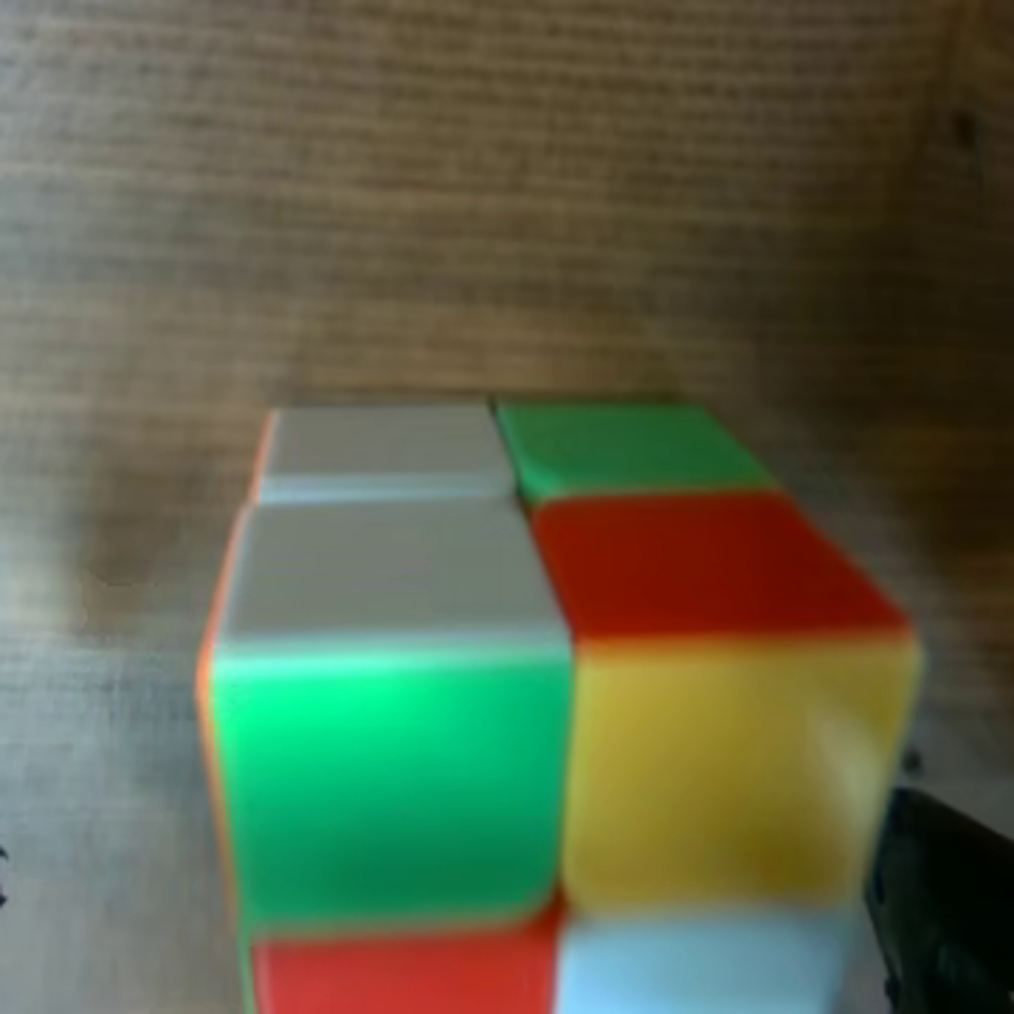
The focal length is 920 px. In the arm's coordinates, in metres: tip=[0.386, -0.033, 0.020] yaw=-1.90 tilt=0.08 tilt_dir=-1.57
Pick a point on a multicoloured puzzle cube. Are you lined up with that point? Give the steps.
Multicoloured puzzle cube: pixel (556, 674)
Going straight down, the gripper lands at: (413, 685)
Gap right in the image ≈ 0.006 m
Gap up in the image ≈ 0.037 m
Image right, in the arm's axes = (cos(yaw), sin(yaw)) = (cos(-1.90), sin(-1.90)) = (-0.323, -0.946)
Image up, in the arm's axes = (-sin(yaw), cos(yaw)) = (0.946, -0.323)
Move = gap right × image right + gap up × image up = 0.006 × (-0.323, -0.946) + 0.037 × (0.946, -0.323) = (0.033, -0.018) m
Goal = tip + move = (0.386, -0.033) + (0.033, -0.018) = (0.419, -0.051) m
Length of the move = √(0.033² + (-0.018)²) = 0.038 m
Lined up (within 0.02 m)? 0.038 ≥ 0.02, so no
